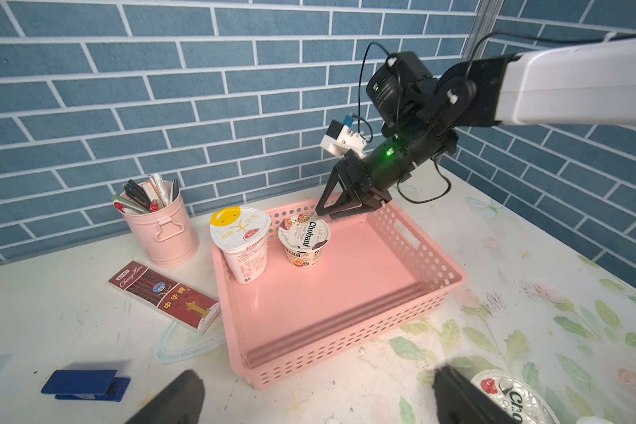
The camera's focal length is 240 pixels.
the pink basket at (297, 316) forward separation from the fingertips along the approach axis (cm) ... 22.5
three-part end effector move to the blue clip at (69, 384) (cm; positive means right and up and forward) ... (-29.5, -19.2, +11.9)
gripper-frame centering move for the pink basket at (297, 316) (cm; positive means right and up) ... (-3.1, -19.6)
